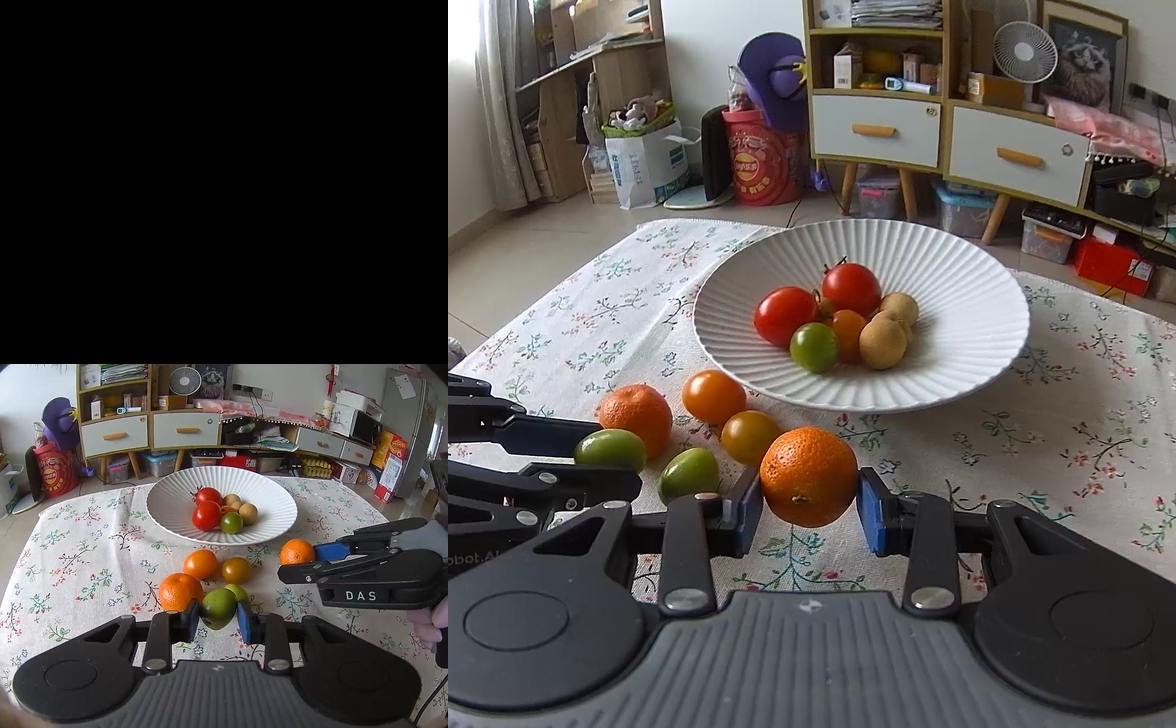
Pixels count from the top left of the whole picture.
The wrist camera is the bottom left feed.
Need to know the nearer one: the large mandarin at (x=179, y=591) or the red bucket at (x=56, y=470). the large mandarin
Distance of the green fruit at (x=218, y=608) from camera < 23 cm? yes
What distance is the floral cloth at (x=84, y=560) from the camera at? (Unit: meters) around 0.233 m
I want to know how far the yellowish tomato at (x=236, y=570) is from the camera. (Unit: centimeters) around 21.8 cm
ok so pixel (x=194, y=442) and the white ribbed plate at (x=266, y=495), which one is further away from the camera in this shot pixel (x=194, y=442)
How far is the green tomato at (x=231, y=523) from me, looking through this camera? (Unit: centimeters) around 24.5 cm
